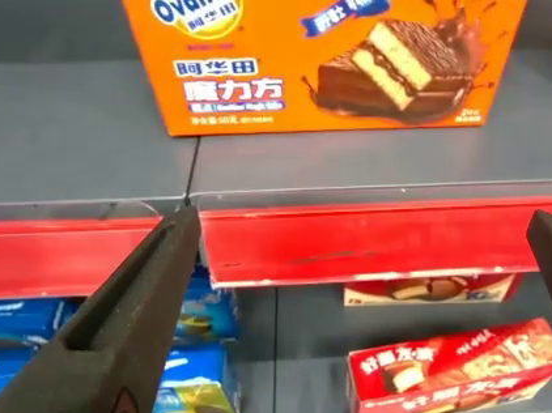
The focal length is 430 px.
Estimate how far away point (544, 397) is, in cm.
52.7
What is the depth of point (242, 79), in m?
0.216
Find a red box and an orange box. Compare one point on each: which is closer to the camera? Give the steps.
Red box: pixel (457, 373), depth ≈ 44.8 cm
Orange box: pixel (326, 59), depth ≈ 21.2 cm
Compare the depths: 21.2 < 44.8
Closer: orange box
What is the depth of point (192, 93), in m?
0.220
